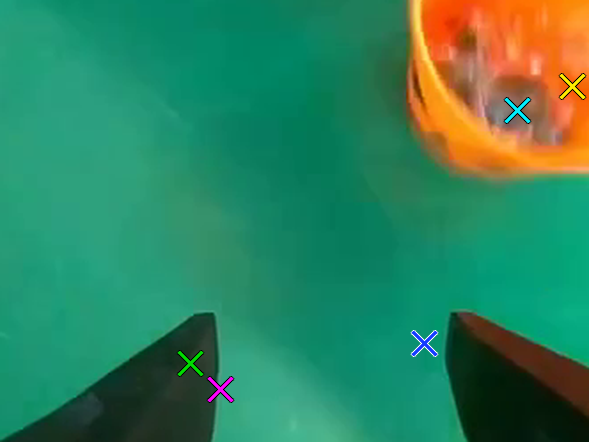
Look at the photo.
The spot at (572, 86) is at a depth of 34.3 cm.
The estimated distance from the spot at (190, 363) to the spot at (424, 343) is 32.0 cm.
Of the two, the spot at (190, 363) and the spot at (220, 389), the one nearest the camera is the spot at (190, 363).
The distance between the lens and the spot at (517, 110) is 33.9 cm.
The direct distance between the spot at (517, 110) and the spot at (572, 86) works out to 3.7 cm.
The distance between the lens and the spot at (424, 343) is 38.1 cm.
